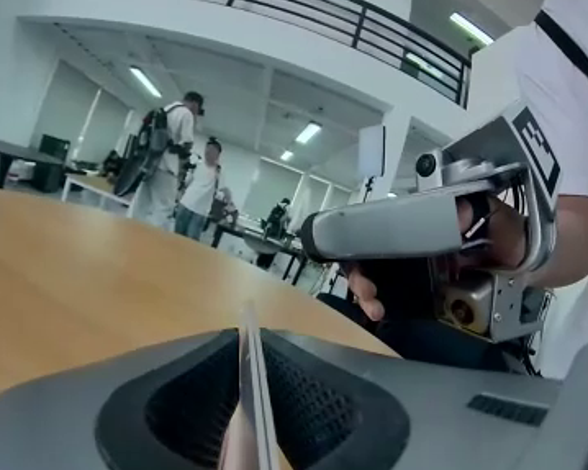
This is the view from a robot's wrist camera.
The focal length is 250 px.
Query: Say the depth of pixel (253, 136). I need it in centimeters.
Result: About 496.5 cm.
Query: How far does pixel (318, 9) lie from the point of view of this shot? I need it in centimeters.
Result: The depth is 213.0 cm.
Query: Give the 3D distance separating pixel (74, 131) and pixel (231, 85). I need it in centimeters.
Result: It comes to 345.9 cm.
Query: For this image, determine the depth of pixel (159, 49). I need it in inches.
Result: Roughly 98.2 in.
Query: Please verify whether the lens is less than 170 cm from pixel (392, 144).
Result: no
